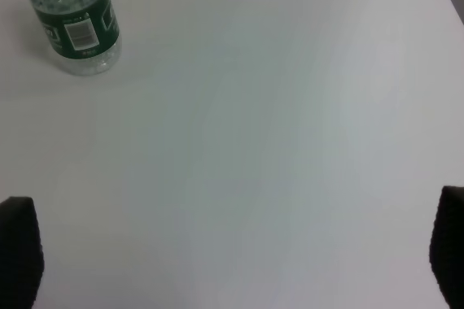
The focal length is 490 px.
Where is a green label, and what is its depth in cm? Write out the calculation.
Location: (80, 34)
Endpoints: (48, 36), (115, 18)
Size in pixels = sqrt((115 - 48)**2 + (36 - 18)**2) = 69 px
Real size ~ 5.5 cm
Depth = focal length * real size / size in pixels = 490 * 5.5 / 69 = 39.1 cm
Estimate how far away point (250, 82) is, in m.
0.433
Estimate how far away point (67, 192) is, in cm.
37.2
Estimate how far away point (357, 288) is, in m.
0.326
